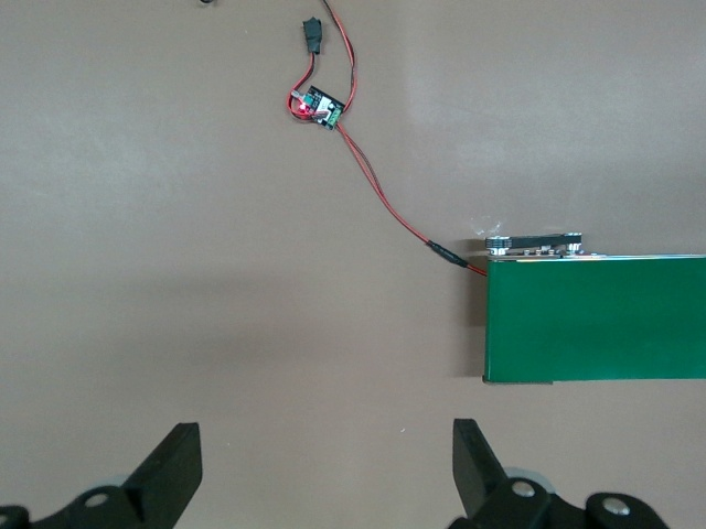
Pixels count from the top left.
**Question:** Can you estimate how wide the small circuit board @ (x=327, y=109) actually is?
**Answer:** 0.033 meters.

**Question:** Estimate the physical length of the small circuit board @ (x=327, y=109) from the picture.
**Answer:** 0.050 meters.

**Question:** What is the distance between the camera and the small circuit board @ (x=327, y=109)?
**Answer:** 0.525 meters.

